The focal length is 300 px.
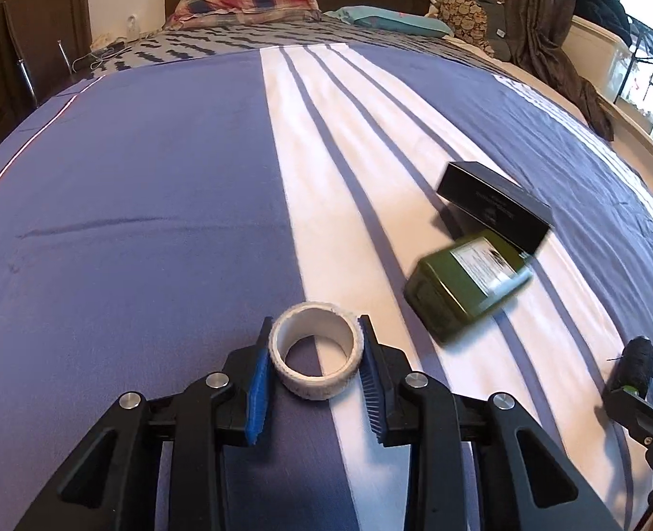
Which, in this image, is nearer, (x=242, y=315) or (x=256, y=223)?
(x=242, y=315)

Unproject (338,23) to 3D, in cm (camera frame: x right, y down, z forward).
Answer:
(5.7, -100.1, 92.3)

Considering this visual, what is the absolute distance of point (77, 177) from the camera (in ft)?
0.611

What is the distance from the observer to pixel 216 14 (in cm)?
81.8

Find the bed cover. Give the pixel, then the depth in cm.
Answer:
(126,211), 16.4 cm

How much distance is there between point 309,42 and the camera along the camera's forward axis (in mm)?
585

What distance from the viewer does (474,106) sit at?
34.8 cm

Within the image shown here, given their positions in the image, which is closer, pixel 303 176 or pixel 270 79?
pixel 303 176

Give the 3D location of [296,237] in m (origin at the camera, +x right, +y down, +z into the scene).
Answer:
(-0.016, -0.016, 0.162)

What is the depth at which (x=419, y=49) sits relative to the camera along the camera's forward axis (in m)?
0.736

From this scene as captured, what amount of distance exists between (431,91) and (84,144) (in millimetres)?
462

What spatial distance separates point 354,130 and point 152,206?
0.602 feet

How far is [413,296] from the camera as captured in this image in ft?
0.443

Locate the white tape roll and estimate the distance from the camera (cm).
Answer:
(316, 357), 12.1 cm

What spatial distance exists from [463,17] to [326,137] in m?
1.566

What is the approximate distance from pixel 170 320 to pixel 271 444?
7.2 centimetres

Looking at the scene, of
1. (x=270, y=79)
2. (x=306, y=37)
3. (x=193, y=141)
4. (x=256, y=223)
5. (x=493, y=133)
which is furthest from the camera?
(x=306, y=37)

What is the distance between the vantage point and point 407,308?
0.139 meters

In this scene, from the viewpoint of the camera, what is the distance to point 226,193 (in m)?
0.181
